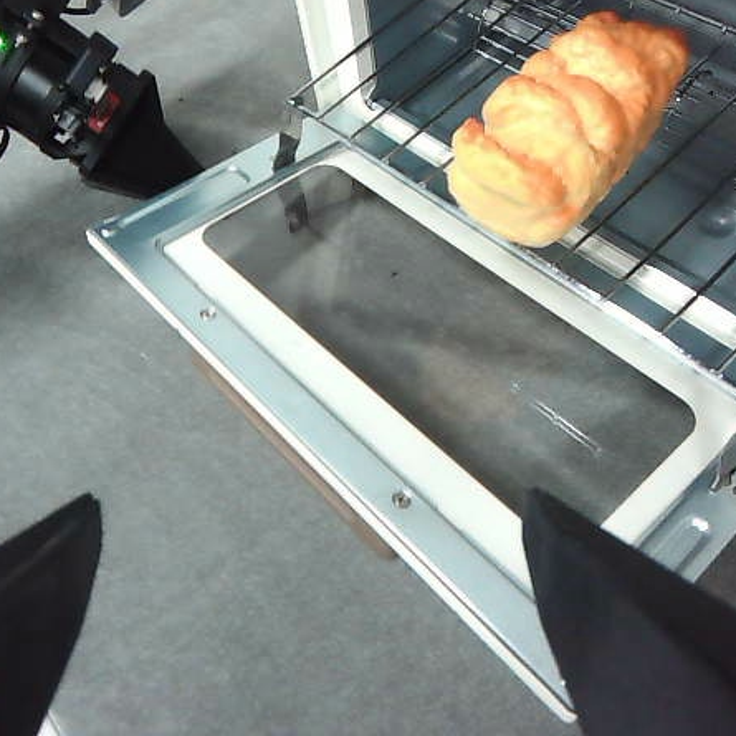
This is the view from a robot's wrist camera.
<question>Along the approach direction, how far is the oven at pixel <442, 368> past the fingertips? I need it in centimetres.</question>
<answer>23.4 centimetres</answer>
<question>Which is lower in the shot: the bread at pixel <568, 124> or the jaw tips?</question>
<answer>The jaw tips</answer>
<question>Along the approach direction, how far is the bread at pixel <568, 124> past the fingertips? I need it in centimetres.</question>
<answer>18.7 centimetres</answer>
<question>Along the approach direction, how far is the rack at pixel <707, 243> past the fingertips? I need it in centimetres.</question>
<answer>24.0 centimetres</answer>
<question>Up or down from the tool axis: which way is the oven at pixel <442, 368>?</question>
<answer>Down</answer>
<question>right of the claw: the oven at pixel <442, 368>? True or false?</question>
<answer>True</answer>
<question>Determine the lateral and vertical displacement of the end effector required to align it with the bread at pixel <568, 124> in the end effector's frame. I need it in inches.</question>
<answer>Right: 3.8 inches / up: 1.8 inches</answer>
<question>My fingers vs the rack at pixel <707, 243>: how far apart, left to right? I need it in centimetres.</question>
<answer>Right: 18.6 centimetres</answer>
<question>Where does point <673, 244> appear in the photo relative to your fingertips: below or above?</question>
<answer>Above</answer>
